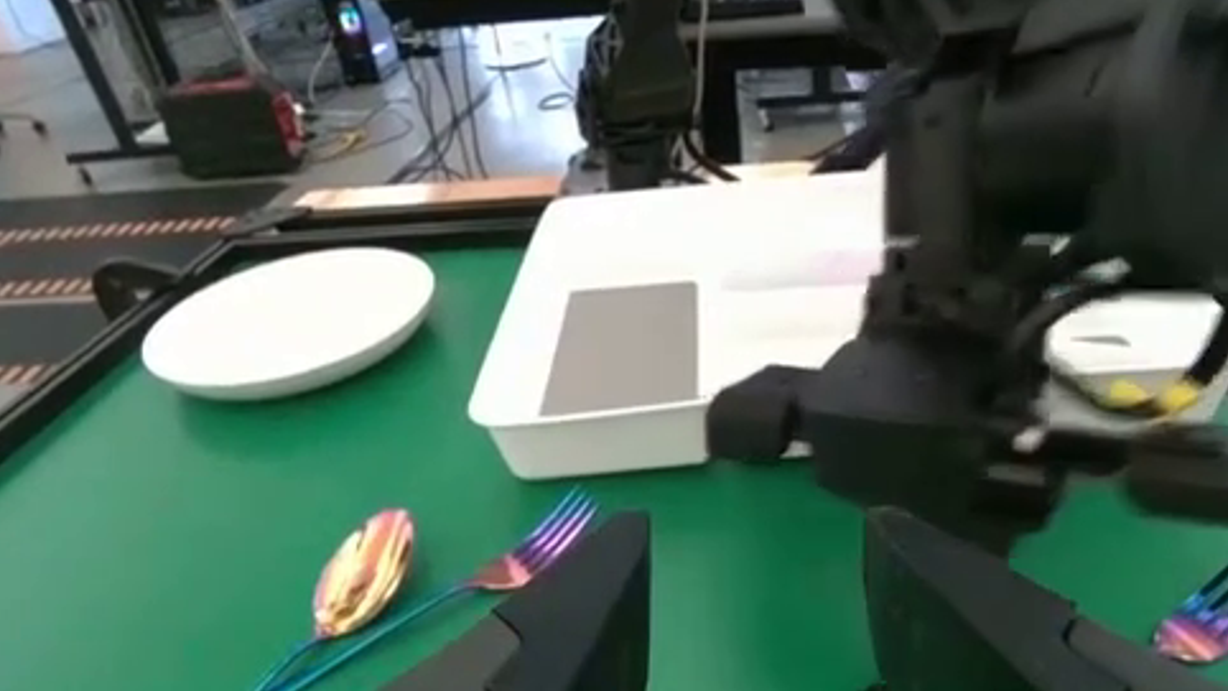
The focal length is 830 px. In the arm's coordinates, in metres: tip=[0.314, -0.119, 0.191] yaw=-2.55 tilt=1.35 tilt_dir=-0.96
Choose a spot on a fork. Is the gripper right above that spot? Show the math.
Fork: pixel (1224, 613)
Going straight down, the gripper lands: below the image
Gap right in the image ≈ 0.196 m
Gap up in the image ≈ 0.160 m
Image right, in the arm's axes = (cos(yaw), sin(yaw)) = (cos(-2.55), sin(-2.55)) = (-0.830, -0.558)
Image up, in the arm's axes = (-sin(yaw), cos(yaw)) = (0.558, -0.830)
Move = gap right × image right + gap up × image up = 0.196 × (-0.830, -0.558) + 0.160 × (0.558, -0.830) = (-0.073, -0.242) m
New position = tip + move = (0.314, -0.119) + (-0.073, -0.242) = (0.241, -0.361) m
Length of the move = √((-0.073)² + (-0.242)²) = 0.253 m
Lined up (within 0.02 m)? 0.253 ≥ 0.02, so no
